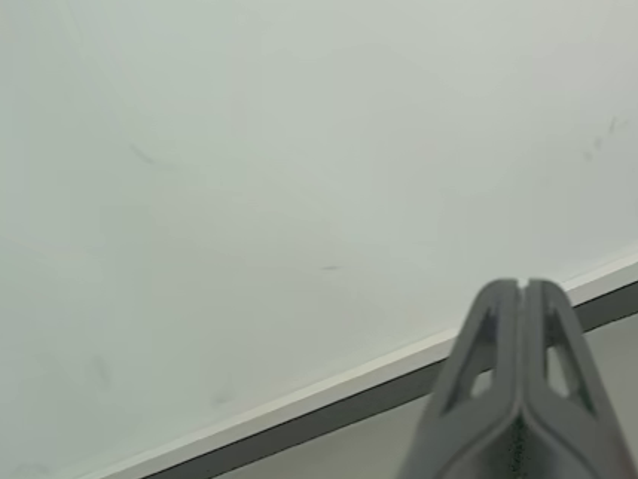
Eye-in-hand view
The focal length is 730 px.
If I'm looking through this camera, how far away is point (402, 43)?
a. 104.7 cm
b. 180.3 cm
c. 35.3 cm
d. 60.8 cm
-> d.
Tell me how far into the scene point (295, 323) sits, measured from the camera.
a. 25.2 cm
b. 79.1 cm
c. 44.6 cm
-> b.
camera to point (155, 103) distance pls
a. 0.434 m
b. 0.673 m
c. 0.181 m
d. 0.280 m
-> b.
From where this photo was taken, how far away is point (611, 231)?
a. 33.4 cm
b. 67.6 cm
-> b.
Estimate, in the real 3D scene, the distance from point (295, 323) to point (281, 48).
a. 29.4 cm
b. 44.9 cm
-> a.
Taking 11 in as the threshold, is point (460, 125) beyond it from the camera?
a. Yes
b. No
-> a.
